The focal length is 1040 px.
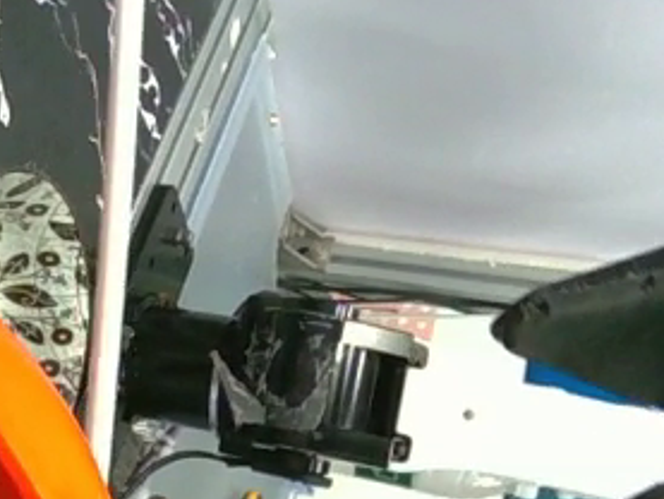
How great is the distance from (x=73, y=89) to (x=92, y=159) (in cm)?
4.0

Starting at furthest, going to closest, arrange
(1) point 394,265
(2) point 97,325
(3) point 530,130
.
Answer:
(1) point 394,265 → (3) point 530,130 → (2) point 97,325

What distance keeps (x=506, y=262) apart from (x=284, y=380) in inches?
16.72

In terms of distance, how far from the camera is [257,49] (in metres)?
0.73

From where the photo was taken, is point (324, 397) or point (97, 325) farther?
point (324, 397)

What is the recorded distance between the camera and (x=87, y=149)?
1.612ft

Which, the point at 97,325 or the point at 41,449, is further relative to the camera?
the point at 97,325

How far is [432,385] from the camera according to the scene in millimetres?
516

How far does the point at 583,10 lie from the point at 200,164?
24.6 centimetres

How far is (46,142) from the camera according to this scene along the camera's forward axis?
45.3 cm

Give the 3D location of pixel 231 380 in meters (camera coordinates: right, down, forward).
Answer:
(-0.050, 0.064, 0.512)

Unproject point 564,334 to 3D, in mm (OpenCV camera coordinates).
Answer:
(46, 18, 224)

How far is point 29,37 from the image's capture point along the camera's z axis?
0.43 metres

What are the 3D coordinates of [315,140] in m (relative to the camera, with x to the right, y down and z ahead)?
(-0.016, -0.083, 0.825)

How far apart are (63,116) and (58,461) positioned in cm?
38.1

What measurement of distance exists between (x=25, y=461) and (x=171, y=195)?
50.1 cm

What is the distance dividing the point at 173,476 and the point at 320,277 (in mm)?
283

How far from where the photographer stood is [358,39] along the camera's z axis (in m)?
0.73

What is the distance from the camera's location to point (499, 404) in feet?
1.73

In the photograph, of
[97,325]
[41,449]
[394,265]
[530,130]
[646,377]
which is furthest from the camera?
[394,265]

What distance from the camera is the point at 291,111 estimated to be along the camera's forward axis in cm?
80.3

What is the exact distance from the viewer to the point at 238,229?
2.452 ft
